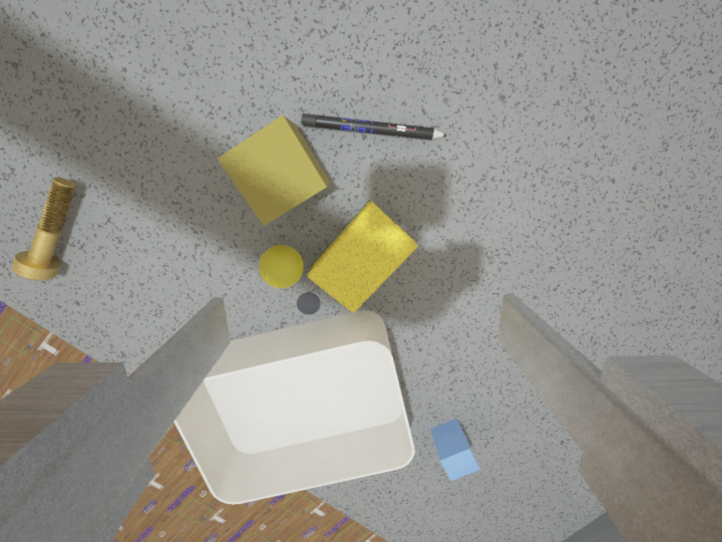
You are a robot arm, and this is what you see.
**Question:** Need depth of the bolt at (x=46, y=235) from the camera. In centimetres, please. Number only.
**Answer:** 28.7

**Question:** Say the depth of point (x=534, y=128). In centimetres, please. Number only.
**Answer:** 29.6

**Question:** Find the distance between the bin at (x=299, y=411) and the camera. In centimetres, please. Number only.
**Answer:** 37.7

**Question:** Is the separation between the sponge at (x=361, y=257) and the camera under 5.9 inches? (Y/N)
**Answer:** N.

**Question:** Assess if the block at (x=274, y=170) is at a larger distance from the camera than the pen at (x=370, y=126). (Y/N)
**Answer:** N.

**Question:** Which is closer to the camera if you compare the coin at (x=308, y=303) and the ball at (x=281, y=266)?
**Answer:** ball

